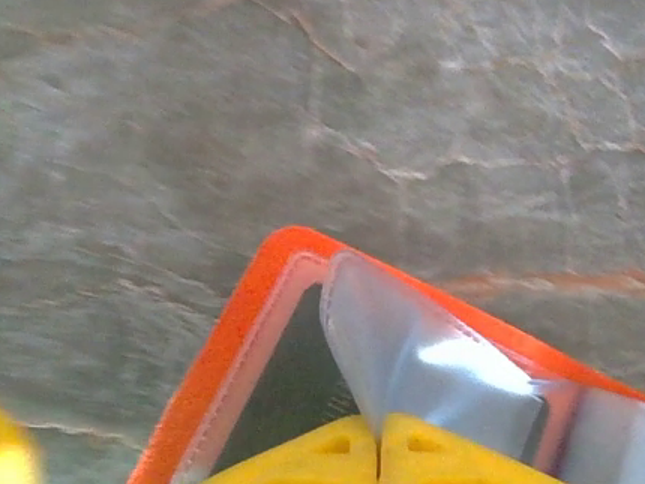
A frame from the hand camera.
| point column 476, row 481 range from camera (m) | 0.07 |
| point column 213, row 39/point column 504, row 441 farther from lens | point column 213, row 39 |
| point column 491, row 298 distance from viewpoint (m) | 0.13 |
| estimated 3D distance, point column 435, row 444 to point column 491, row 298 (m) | 0.06 |
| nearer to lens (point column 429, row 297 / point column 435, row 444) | point column 435, row 444 |
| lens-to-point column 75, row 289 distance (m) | 0.16 |
